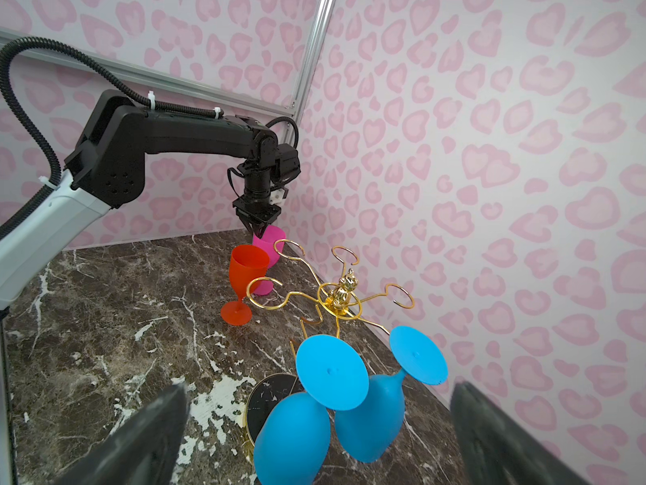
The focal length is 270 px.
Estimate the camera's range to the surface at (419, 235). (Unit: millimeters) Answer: Approximately 720 millimeters.
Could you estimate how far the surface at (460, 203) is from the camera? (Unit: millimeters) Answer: That's 648 millimeters.
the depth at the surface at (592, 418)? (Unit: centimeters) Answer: Around 53.5 centimeters.
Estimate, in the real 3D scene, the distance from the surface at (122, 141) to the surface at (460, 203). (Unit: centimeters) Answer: 65.8 centimeters or so.
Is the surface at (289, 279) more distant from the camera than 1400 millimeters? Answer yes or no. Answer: no
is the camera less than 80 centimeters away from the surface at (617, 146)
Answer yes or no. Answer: yes
